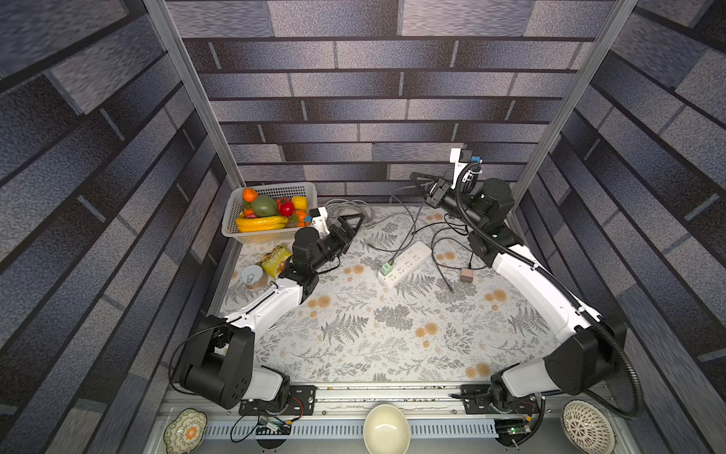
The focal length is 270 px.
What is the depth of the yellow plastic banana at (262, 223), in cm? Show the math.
Actual size ≈ 19.6 cm
Edges: (236, 223), (287, 223)
Apparent size = 287 − 236 = 51 px
Depth = focal length × actual size ÷ apparent size = 270 × 19.6 ÷ 51 = 103.8 cm
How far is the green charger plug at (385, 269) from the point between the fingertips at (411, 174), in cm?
38.3
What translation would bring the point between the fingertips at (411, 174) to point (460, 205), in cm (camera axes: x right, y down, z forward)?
9.7, 8.2, -6.4
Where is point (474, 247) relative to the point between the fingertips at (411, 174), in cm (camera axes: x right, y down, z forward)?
11.9, 17.4, -8.6
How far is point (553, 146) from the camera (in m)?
1.005
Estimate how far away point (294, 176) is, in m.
1.160
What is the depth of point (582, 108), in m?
0.867
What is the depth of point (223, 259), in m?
1.069
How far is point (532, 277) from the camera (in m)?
0.498
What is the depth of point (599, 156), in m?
0.799
